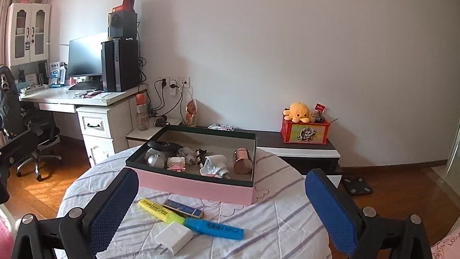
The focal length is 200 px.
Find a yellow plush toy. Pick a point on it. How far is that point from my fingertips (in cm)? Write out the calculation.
Where the fingertips would meet: pixel (222, 168), depth: about 12.9 cm
Yellow plush toy: pixel (298, 113), depth: about 127.9 cm
Forward = object depth - fingertip depth = 127.9 - 12.9 = 115.0 cm
Right of the fingertips: about 52.7 cm
Down from the fingertips: about -4.0 cm
Distance = sqrt(forward^2 + right^2 + down^2) = sqrt(115.0^2 + 52.7^2 + (-4.0)^2) = 126.6 cm
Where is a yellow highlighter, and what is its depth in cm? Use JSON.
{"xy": [163, 214], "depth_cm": 31.7}
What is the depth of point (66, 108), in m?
1.12
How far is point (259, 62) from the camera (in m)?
1.42
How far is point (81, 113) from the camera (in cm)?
111.3
